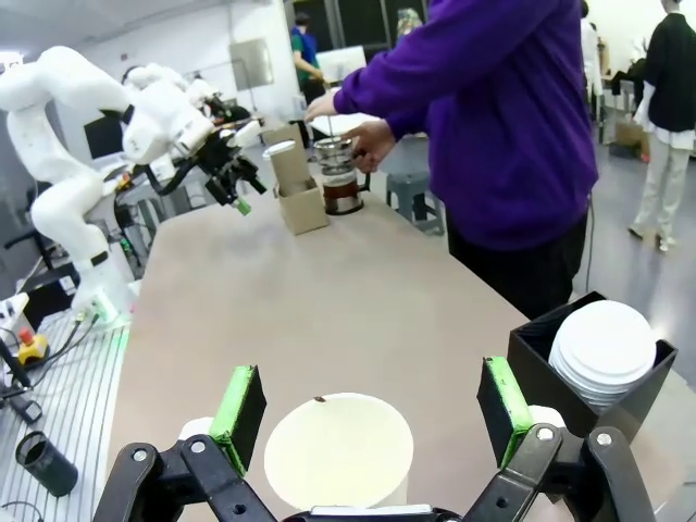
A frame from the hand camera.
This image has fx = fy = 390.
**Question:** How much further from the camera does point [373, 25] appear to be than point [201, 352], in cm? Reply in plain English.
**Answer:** The additional distance from the camera to point [373, 25], beyond point [201, 352], is 521 cm.

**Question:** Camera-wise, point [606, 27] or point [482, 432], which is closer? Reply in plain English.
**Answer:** Between point [606, 27] and point [482, 432], the lens is nearest to point [482, 432].

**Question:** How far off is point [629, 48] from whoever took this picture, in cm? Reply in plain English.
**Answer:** Point [629, 48] is at a depth of 365 cm.

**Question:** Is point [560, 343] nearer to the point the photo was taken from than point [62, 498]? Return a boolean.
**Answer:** true

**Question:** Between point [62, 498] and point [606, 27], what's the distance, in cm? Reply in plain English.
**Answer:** The direct distance between point [62, 498] and point [606, 27] works out to 651 cm.

